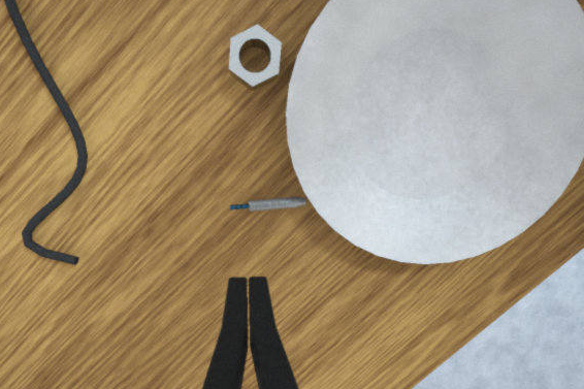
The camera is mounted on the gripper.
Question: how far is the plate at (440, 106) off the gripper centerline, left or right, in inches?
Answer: 5.3 right

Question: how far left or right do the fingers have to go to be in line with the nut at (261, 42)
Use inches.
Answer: 0.5 right

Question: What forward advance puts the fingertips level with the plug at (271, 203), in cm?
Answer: 8.8

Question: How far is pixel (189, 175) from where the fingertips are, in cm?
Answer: 11.2

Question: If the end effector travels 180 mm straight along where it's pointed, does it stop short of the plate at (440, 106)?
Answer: No

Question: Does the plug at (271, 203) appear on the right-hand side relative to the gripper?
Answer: Yes

